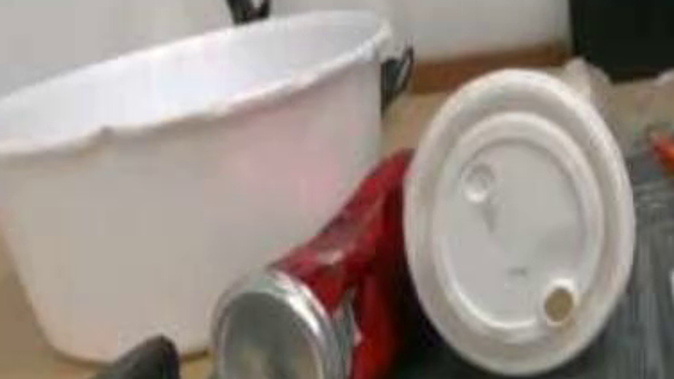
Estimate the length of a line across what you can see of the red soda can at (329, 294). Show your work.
True size ≈ 5.7 cm
Endpoints: (292, 250), (392, 369)
Size in pixels = √((392 − 292)² + (369 − 250)²) = 155 px
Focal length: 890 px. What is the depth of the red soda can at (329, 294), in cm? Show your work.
Depth = focal length × true size / size in pixels = 890 × 5.7 / 155 = 32.7 cm
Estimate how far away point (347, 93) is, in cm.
41.8
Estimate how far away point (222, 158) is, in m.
0.382
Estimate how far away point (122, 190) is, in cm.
37.9
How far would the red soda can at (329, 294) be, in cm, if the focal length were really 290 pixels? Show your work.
Depth = focal length × true size / size in pixels = 290 × 5.7 / 155 = 10.7 cm
